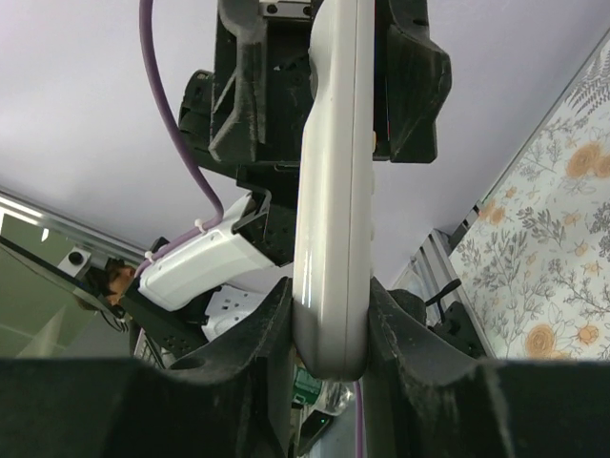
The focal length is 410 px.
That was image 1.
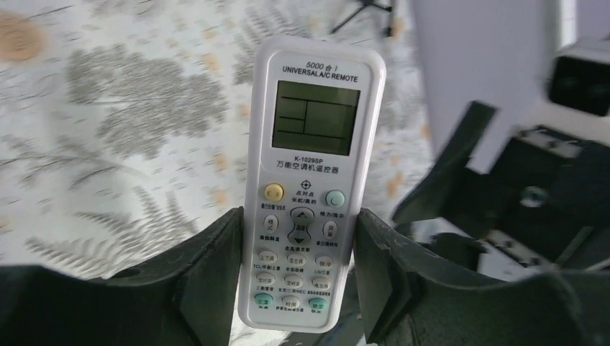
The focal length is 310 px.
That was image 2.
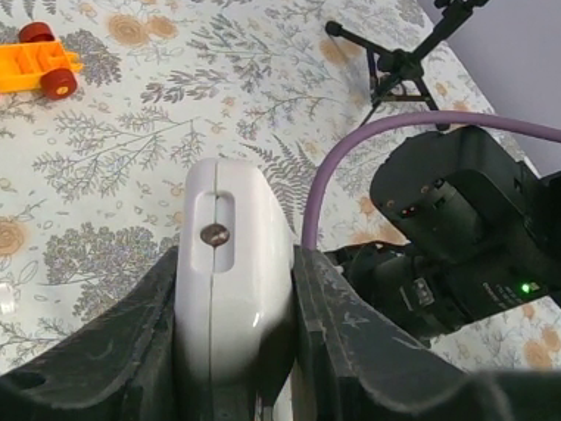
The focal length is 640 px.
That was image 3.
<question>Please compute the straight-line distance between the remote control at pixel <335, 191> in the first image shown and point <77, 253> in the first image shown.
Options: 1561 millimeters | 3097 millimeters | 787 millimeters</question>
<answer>787 millimeters</answer>
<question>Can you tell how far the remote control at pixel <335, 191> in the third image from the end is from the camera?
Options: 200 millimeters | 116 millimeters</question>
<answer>116 millimeters</answer>
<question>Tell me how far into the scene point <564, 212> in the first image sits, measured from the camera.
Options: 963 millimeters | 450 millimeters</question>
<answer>450 millimeters</answer>
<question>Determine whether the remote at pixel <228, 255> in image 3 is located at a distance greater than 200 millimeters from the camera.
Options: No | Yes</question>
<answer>No</answer>
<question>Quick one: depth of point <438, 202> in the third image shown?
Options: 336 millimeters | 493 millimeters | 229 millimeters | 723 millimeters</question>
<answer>336 millimeters</answer>
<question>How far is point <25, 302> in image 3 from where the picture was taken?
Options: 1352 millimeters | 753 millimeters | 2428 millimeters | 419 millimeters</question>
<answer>419 millimeters</answer>
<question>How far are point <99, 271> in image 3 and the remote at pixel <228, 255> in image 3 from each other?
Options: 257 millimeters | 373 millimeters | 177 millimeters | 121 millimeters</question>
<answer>373 millimeters</answer>
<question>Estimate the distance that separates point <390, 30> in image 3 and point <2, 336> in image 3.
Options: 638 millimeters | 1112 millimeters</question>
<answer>638 millimeters</answer>
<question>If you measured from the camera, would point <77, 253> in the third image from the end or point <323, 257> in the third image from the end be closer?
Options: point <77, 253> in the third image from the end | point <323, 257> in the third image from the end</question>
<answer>point <323, 257> in the third image from the end</answer>
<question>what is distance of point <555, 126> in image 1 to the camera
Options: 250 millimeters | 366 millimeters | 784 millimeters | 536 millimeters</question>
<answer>536 millimeters</answer>
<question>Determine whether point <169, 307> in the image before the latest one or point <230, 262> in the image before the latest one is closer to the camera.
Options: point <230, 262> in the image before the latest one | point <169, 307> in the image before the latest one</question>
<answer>point <169, 307> in the image before the latest one</answer>
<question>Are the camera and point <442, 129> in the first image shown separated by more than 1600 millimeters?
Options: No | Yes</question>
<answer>No</answer>
